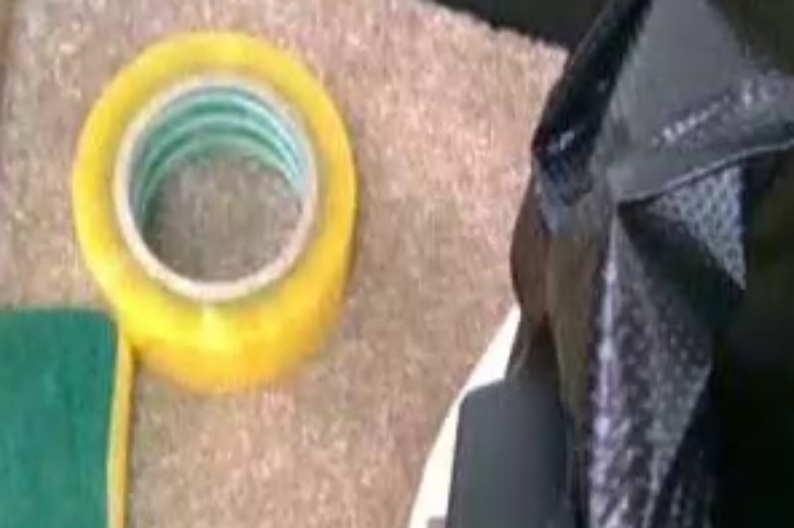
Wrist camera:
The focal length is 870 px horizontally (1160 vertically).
the yellow tape roll width across: 12.1 centimeters
lens-to-yellow tape roll distance: 40.5 centimeters
